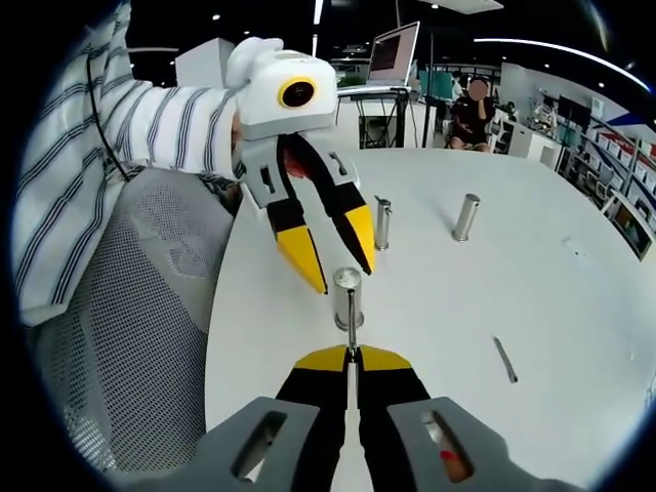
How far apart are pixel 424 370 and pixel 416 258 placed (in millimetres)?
131

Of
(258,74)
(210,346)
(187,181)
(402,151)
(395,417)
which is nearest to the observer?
(395,417)

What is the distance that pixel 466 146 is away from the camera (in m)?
1.668

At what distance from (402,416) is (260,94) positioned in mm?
176

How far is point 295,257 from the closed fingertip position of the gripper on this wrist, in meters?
0.067

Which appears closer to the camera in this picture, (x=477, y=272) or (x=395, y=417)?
(x=395, y=417)

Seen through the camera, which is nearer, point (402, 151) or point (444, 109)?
point (402, 151)

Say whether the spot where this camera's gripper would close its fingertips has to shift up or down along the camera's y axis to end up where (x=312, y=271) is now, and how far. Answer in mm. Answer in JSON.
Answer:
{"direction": "up", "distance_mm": 49}

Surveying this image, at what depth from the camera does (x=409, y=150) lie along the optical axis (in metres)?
0.540

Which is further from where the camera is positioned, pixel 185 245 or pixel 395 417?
pixel 185 245

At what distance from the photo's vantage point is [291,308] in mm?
206

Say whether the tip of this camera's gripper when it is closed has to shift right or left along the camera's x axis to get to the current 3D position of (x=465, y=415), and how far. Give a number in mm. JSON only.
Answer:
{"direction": "right", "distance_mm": 34}

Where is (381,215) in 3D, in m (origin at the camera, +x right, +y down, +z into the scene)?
(0.042, -0.037, 0.225)

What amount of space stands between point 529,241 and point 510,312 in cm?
16.7

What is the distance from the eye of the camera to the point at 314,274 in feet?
0.455

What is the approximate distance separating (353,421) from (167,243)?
10.97 inches

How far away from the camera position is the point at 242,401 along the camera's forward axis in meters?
0.136

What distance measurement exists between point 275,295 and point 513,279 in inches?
11.24

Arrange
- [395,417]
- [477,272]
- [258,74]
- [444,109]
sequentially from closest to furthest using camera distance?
[395,417] → [258,74] → [477,272] → [444,109]

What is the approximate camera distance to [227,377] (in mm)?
150

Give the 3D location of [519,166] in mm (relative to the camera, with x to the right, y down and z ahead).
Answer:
(613, -293, 525)

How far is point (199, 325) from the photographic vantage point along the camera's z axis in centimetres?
20.9

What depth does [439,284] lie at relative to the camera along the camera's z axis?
0.710 ft

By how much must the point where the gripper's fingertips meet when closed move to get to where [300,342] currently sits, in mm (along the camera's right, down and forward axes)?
(-41, 20, 53)

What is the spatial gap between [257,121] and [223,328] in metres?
0.191

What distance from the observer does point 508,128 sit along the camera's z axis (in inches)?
87.10

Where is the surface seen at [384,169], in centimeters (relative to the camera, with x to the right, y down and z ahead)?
(9.0, -17.2, 43.3)
